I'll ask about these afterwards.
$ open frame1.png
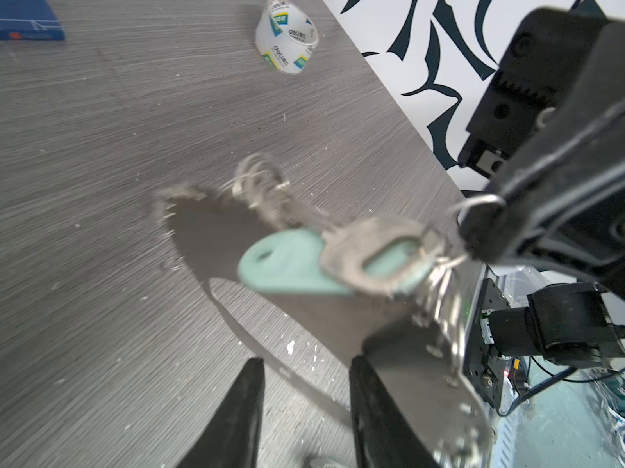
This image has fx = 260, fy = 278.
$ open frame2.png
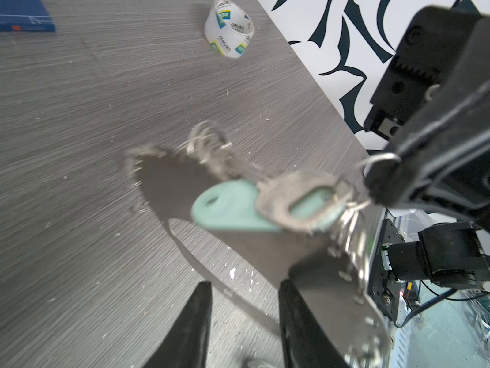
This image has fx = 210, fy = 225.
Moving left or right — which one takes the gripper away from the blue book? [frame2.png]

right

